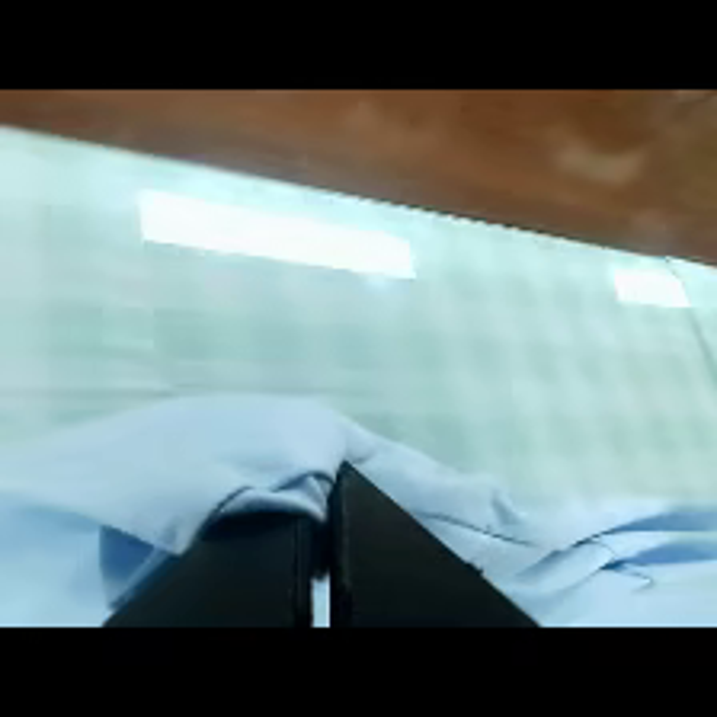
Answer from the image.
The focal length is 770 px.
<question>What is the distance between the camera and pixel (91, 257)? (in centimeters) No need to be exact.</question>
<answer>51</answer>
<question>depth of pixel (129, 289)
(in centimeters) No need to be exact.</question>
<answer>52</answer>
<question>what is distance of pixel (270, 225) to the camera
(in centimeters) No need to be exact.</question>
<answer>61</answer>
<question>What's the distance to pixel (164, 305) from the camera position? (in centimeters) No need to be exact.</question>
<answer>53</answer>
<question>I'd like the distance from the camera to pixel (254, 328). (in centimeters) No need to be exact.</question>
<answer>56</answer>
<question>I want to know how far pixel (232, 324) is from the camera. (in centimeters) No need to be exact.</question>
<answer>55</answer>
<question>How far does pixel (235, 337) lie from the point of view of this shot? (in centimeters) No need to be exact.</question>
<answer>55</answer>
